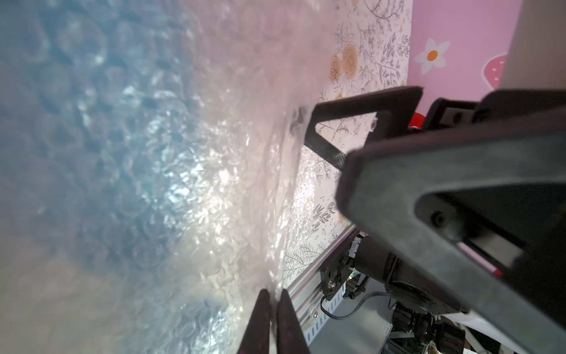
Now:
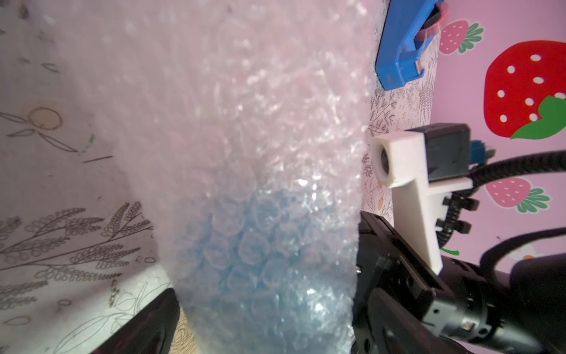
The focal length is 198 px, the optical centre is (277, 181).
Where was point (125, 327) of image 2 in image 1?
moved
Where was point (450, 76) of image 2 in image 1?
out of view
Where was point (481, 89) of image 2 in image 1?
out of view
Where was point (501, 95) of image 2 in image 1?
out of view
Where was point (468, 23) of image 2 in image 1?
out of view
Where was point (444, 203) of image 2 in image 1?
moved
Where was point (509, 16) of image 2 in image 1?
out of view
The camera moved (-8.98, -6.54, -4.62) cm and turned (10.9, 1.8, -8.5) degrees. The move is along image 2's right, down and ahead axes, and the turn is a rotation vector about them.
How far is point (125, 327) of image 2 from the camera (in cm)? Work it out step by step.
Same point in image 1: it moved, so can't triangulate
Depth ~ 6.8 cm
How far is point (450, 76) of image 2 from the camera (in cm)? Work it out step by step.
Same point in image 1: out of view, so can't triangulate
Depth ~ 47.8 cm
